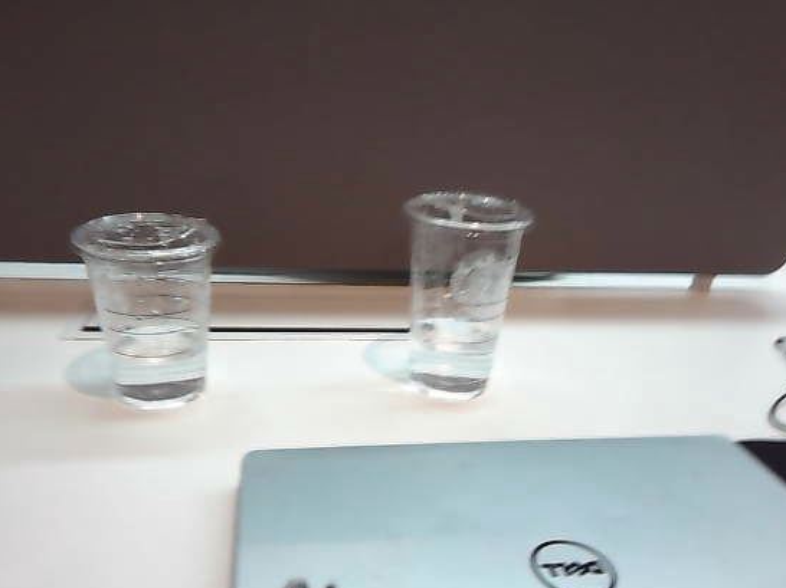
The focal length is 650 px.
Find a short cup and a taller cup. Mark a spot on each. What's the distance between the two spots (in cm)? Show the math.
Short cup: at (147, 308), depth ≈ 43.9 cm
Taller cup: at (465, 292), depth ≈ 47.1 cm
Offset in the image plane ≈ 21.8 cm
Depth offset = 47.1 - 43.9 = 3.2 cm
Distance = √(offset in the image plane² + depth offset²) = √(21.8² + 3.2²) = 22.0 cm
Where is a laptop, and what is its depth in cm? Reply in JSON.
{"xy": [510, 552], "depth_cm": 33.0}
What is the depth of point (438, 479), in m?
0.383
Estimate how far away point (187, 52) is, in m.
0.609
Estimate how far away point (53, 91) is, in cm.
61.1
